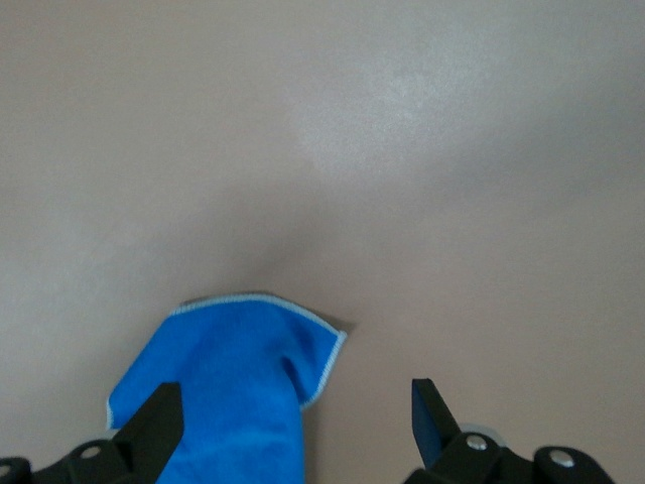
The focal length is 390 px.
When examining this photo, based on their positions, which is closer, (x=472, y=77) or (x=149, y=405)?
(x=149, y=405)

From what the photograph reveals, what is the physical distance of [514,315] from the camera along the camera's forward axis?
13.13 inches

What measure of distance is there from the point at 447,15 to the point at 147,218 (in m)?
0.282

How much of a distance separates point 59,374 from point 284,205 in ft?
0.848

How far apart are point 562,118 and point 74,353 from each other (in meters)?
0.456

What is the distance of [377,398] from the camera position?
35.1 cm

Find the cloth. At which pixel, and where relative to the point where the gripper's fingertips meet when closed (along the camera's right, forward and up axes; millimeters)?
(227, 389), offset (-76, 180, -70)

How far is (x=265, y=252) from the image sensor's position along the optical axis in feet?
1.066

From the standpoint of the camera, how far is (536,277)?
12.86 inches

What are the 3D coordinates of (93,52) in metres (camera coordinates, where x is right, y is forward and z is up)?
(-0.177, 0.295, 0.146)

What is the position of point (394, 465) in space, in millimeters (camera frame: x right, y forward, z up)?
(66, 365, -209)

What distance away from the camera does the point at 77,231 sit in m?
0.323

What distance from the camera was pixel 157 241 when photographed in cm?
32.4

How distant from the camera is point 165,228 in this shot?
0.322 m

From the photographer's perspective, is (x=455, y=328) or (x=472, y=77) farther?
(x=455, y=328)

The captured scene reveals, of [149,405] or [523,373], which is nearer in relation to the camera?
[149,405]

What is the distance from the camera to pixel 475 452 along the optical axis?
0.328 ft

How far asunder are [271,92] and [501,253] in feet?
0.743
